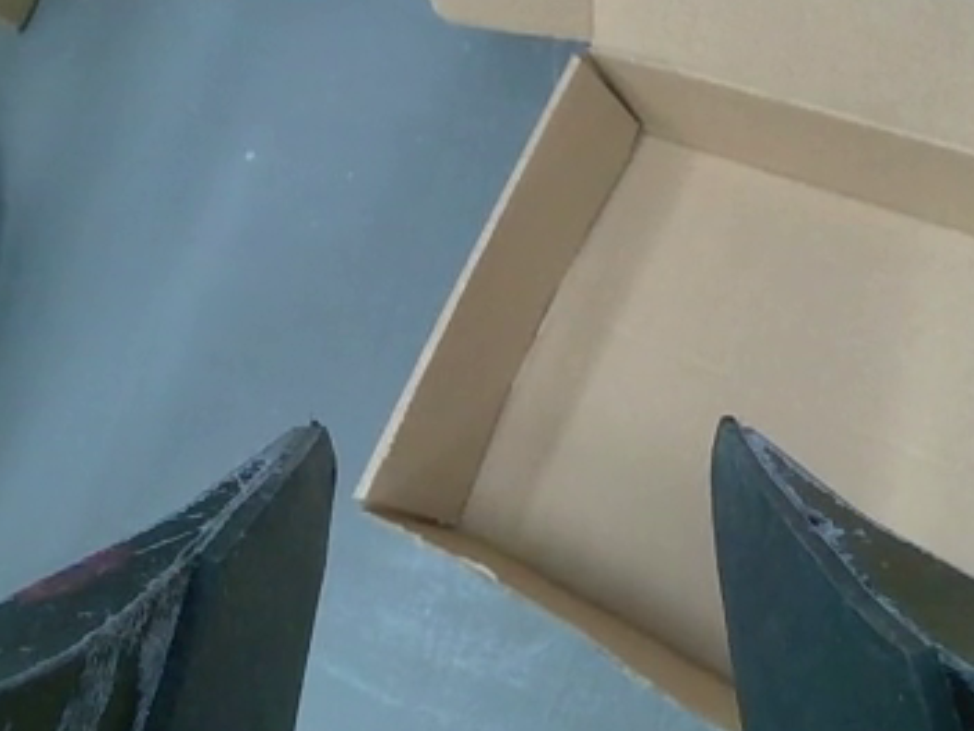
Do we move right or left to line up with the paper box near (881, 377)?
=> right
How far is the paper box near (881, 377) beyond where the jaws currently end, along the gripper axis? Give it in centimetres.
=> 14.3
